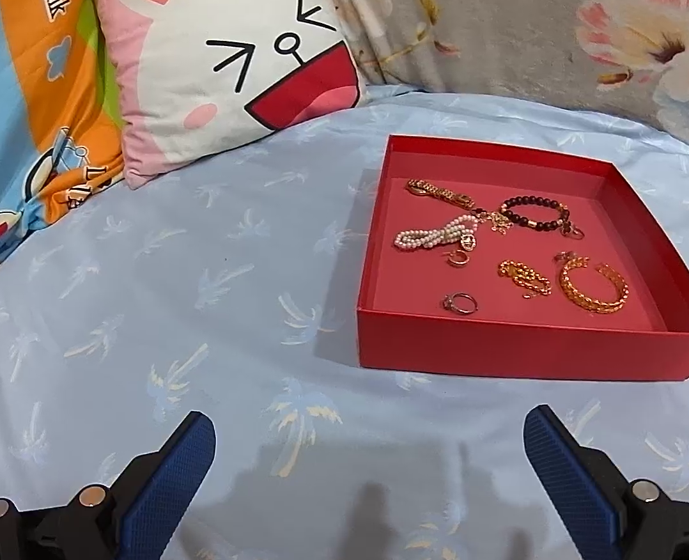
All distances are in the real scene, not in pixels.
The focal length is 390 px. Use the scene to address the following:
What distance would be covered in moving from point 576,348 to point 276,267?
22.0cm

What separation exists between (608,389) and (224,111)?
0.478 metres

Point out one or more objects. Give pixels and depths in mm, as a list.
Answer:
- pale blue palm-print sheet [122, 330]: 261 mm
- cartoon cat-face pillow [231, 55]: 414 mm

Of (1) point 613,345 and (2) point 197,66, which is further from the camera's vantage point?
(2) point 197,66

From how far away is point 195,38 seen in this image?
0.391m

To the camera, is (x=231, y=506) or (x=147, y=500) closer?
(x=147, y=500)

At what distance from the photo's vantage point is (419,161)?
0.381 meters

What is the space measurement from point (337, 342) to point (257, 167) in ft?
0.891

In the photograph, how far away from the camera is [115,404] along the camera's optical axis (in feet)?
0.705

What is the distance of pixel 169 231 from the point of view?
0.353 metres

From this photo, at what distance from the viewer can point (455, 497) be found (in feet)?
0.554

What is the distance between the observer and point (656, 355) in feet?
0.600

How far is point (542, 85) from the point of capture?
19.17 inches

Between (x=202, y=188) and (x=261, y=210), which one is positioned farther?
(x=202, y=188)

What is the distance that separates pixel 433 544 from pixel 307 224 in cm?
26.9

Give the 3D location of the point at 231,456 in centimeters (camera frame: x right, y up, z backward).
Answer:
(-6.2, -9.4, -19.1)

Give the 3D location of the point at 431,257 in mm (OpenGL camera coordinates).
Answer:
(67, 17, -301)

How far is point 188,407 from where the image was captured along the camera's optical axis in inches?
8.43
